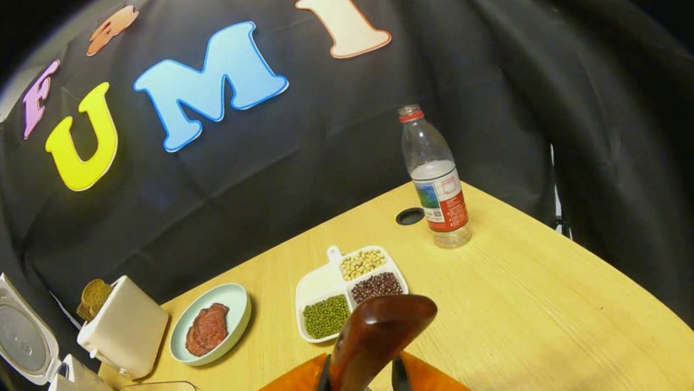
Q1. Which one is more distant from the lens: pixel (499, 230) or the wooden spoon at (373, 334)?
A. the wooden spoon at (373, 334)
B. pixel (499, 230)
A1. B

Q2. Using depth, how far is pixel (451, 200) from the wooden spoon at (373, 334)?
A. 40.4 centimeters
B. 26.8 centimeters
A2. B

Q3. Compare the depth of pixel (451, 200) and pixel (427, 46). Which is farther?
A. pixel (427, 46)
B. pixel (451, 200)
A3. A

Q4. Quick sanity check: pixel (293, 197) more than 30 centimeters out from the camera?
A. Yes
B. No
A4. A

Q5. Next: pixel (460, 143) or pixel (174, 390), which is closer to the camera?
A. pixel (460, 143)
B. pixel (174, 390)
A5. B

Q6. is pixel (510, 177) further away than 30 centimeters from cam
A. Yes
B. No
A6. A

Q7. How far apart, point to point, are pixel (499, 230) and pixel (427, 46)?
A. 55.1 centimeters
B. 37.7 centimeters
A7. A

